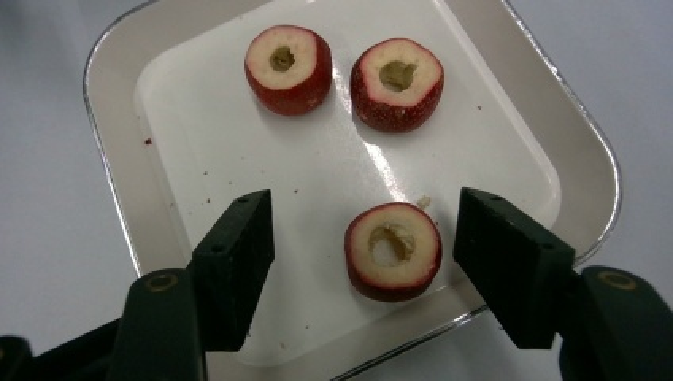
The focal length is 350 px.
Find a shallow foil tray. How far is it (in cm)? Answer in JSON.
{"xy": [183, 162], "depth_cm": 13.4}
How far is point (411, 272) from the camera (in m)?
0.098
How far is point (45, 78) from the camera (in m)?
0.152
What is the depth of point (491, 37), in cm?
12.6
